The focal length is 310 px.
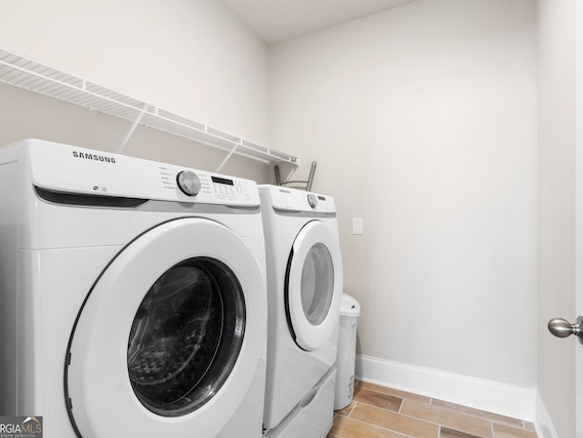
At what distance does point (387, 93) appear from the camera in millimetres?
2011

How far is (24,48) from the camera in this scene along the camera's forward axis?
113cm

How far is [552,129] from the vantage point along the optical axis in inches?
50.6

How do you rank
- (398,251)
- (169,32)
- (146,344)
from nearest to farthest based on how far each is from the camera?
(146,344)
(169,32)
(398,251)

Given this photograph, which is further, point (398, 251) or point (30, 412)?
point (398, 251)

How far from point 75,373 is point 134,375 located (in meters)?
0.21

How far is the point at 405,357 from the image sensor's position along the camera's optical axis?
6.34ft

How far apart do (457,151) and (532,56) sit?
0.59 metres

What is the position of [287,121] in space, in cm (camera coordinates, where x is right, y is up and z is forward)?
(-3, 76, 240)

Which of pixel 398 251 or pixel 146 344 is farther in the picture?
pixel 398 251

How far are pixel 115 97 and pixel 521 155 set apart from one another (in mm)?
2001

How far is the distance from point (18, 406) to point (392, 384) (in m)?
1.94

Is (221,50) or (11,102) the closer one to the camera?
(11,102)

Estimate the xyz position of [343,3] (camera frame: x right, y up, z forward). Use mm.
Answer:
(341, 1386, 1964)

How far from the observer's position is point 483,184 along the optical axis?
5.66ft

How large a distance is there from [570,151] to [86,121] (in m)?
1.90

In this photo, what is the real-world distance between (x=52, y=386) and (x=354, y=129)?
2.01 m

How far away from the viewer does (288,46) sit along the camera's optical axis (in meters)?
2.41

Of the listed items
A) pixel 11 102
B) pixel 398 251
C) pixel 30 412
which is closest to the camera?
pixel 30 412

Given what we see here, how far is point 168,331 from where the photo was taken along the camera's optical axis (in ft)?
2.71

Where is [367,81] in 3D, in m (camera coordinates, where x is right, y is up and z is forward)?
(0.53, 0.94, 2.08)

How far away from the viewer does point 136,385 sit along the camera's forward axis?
0.73 metres

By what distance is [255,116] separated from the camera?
2.33 metres
